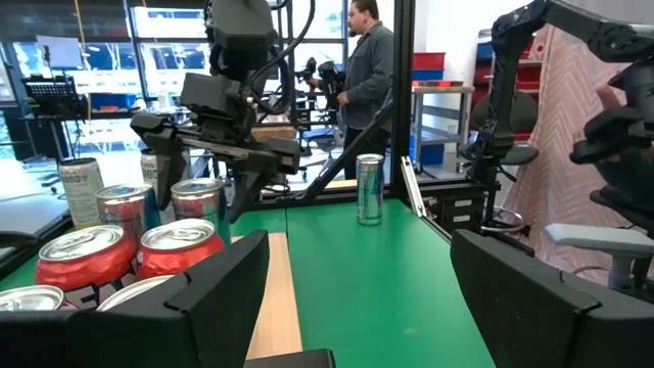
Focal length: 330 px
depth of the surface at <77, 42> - 134.1 inches.
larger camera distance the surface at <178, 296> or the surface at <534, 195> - The surface at <534, 195>.
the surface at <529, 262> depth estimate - 3.1 inches.
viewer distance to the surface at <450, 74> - 175.5 inches.
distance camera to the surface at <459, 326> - 15.7 inches.
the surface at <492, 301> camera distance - 3.3 inches.
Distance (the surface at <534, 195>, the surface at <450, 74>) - 95.4 inches.
